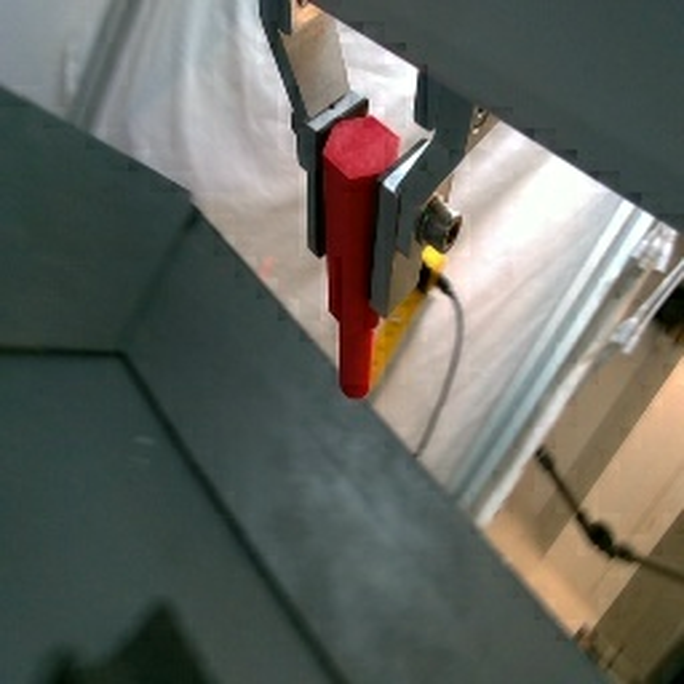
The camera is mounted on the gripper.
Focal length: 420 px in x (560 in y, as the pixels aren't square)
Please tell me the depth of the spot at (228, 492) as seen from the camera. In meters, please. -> 0.482 meters.
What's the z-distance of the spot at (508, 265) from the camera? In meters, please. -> 0.576 meters.
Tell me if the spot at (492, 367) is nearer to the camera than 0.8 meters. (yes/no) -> Yes.
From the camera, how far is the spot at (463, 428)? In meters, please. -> 0.573 meters.
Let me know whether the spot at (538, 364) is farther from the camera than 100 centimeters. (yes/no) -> No.
